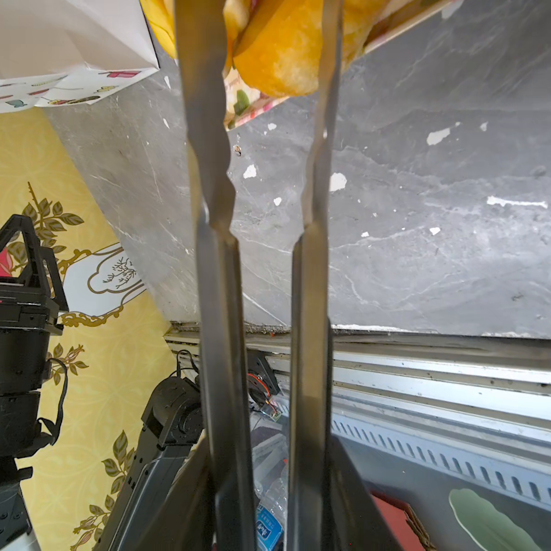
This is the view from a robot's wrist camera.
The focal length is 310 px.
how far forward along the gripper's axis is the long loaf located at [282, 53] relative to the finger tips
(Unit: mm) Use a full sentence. Along the gripper's pointing direction, the long loaf located at [282, 53] lies ahead of the fingertips by 116 mm.
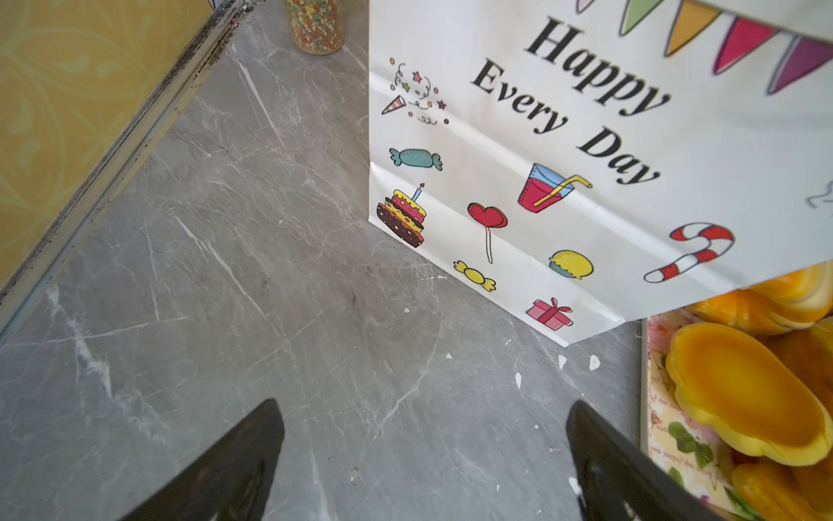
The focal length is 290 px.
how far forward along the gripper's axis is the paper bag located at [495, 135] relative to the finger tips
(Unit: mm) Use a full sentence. Along the gripper's pointing direction, the paper bag located at [495, 135] lies ahead of the fingertips by 94 mm.
